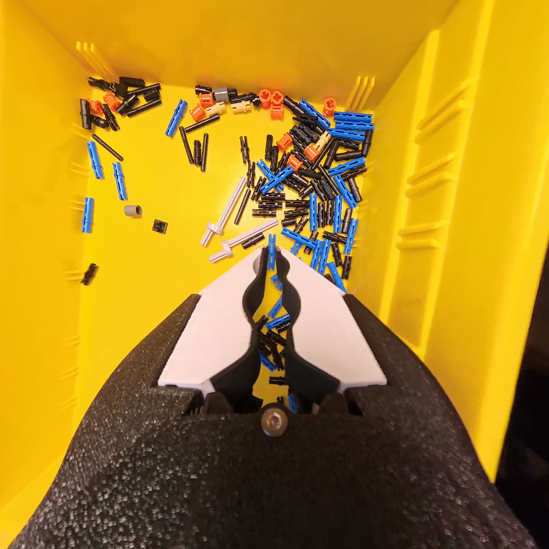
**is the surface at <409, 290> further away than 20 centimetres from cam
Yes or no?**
No.

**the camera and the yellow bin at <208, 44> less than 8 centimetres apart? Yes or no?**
No.

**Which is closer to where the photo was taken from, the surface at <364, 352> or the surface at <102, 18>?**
The surface at <364, 352> is closest.

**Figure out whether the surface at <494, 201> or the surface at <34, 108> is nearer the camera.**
The closer one is the surface at <494, 201>.

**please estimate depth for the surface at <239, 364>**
6.8 centimetres, roughly.

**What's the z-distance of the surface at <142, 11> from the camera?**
It's 10.7 centimetres away.

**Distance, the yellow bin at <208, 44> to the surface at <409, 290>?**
The distance is about 15.4 centimetres.

